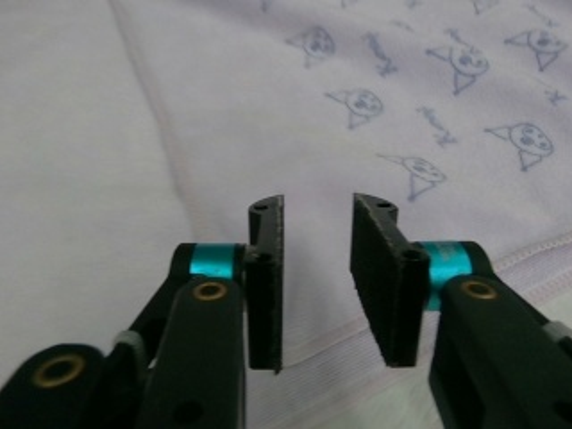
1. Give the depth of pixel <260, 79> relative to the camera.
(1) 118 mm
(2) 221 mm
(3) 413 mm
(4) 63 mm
(2)
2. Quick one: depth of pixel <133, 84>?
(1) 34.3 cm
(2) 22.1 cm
(2)
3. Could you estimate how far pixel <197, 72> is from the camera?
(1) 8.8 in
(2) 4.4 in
(1)
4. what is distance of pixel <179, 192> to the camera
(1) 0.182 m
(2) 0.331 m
(1)
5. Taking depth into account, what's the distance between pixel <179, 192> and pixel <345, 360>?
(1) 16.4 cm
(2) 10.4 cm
(2)
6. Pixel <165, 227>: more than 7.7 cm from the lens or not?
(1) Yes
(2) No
(1)
